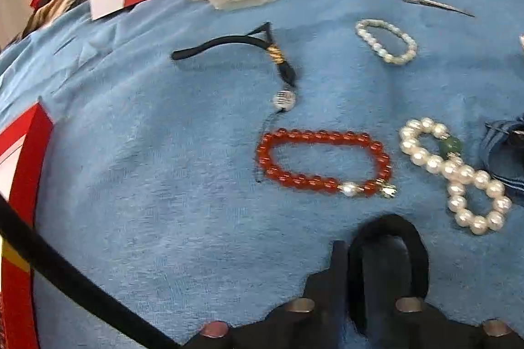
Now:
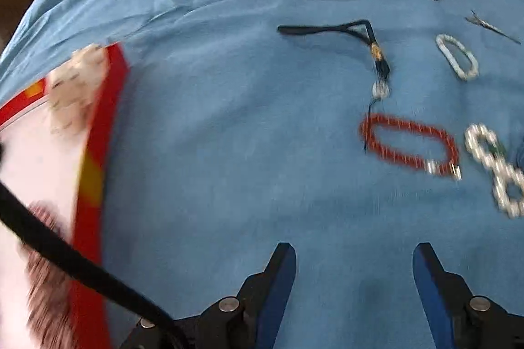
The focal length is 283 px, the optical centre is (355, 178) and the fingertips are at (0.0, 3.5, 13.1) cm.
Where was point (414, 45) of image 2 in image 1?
[332, 39]
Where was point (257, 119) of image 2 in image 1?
[146, 164]
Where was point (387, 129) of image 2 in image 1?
[291, 147]
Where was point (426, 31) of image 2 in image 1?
[347, 20]
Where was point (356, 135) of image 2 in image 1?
[251, 162]
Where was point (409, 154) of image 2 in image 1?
[318, 176]
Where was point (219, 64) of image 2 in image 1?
[119, 106]
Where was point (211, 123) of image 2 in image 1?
[107, 175]
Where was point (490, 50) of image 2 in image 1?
[434, 29]
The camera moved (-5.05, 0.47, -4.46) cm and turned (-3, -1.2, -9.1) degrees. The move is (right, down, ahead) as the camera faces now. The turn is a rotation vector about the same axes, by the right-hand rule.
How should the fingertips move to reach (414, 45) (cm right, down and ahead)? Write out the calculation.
Same point in image 1: (332, 39)
Lens distortion: too large to triangulate
Depth ≈ 23.0 cm
Right of the camera ≈ 5.3 cm
Down from the camera ≈ -12.0 cm
Offset = (right, down, depth) - fingertips = (5.3, -12.0, 23.0) - (0.0, 3.5, 13.1) = (5.3, -15.5, 9.9) cm
Would the fingertips close on that exact spot? no
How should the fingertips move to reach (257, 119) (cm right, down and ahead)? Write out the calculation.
Same point in image 1: (146, 164)
Lens distortion: too large to triangulate
Depth ≈ 17.8 cm
Right of the camera ≈ -6.6 cm
Down from the camera ≈ -3.9 cm
Offset = (right, down, depth) - fingertips = (-6.6, -3.9, 17.8) - (0.0, 3.5, 13.1) = (-6.6, -7.4, 4.7) cm
Would the fingertips close on that exact spot? no
